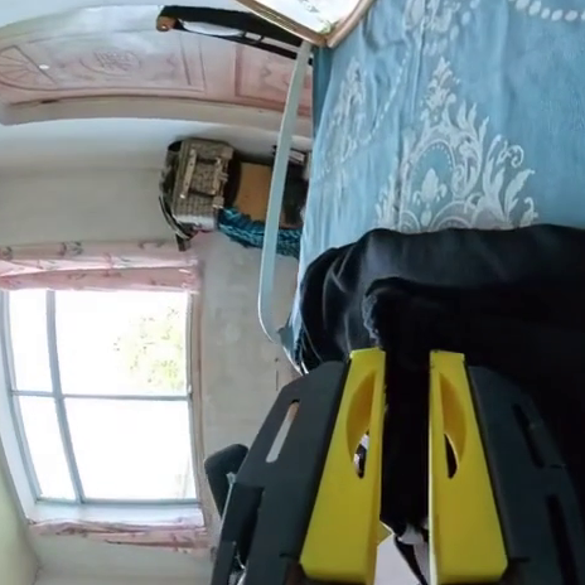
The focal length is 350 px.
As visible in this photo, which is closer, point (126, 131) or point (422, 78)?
point (422, 78)

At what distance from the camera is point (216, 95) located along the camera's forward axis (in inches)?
72.61

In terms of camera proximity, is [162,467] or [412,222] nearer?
[412,222]

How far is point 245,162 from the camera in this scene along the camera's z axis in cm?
261.6

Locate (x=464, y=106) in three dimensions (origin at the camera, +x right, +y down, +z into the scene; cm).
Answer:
(15.2, -19.1, 30.0)

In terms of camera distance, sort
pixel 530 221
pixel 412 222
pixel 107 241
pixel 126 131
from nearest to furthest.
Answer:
pixel 530 221 → pixel 412 222 → pixel 126 131 → pixel 107 241

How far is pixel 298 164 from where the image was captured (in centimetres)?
232.4

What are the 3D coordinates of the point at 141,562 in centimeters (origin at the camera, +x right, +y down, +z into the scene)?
(-198.7, 286.8, 323.0)

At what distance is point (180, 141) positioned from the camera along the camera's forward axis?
2265 millimetres

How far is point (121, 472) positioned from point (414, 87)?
4.30 meters

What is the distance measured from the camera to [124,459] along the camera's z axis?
3.47 m

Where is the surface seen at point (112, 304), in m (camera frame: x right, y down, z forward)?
(-1.678, 0.049, 3.197)

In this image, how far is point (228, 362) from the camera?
3243 mm

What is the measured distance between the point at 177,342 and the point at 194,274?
0.72m

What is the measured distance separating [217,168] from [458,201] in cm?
215.0

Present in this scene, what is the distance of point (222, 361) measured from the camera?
3.24m

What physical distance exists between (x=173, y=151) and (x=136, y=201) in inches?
32.42

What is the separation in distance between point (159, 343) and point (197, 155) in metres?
1.81

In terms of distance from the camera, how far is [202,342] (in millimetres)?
3185

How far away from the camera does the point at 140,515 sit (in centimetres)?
341.6

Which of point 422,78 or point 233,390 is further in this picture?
point 233,390

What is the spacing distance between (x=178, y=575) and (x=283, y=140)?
4.52 meters

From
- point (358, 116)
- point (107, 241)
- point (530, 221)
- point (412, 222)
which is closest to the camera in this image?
point (530, 221)
